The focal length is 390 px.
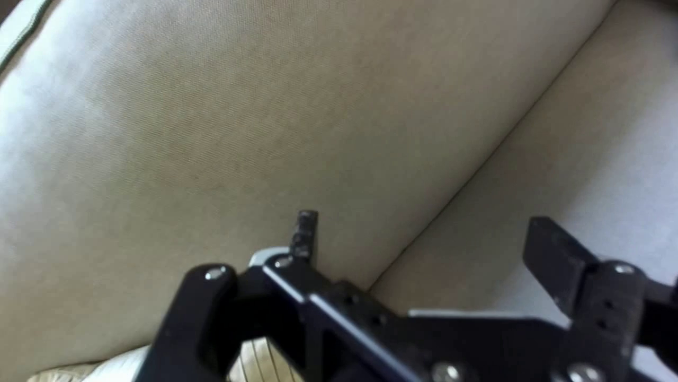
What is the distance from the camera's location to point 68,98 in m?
0.318

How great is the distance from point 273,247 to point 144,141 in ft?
0.491

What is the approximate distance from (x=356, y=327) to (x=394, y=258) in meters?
0.423

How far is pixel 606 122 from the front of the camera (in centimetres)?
42.1

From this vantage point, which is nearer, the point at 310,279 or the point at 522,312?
the point at 310,279

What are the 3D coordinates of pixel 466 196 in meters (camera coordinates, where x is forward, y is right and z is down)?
(0.490, 0.157, 0.005)

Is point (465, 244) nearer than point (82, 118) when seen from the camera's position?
No

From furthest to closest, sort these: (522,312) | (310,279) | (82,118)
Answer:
(522,312) > (82,118) > (310,279)

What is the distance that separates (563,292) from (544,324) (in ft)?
0.152

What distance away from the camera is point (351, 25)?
33.2 centimetres

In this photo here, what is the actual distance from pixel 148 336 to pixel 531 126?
47.4 centimetres

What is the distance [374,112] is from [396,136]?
1.41 inches

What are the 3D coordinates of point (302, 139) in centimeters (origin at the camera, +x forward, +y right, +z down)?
(36.0, -3.6, -4.9)

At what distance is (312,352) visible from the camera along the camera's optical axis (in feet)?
0.326

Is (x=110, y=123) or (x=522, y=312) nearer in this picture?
(x=110, y=123)

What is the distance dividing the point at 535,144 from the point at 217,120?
0.353m

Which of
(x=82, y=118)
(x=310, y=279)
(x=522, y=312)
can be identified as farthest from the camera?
(x=522, y=312)

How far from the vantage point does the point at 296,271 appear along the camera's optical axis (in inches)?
4.40

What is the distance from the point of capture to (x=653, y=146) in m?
0.396

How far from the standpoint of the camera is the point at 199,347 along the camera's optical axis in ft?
0.270

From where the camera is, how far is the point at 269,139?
0.352 meters

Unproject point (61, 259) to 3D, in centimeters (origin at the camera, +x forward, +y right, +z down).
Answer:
(33.4, -24.1, 5.8)

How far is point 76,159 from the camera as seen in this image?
1.062ft
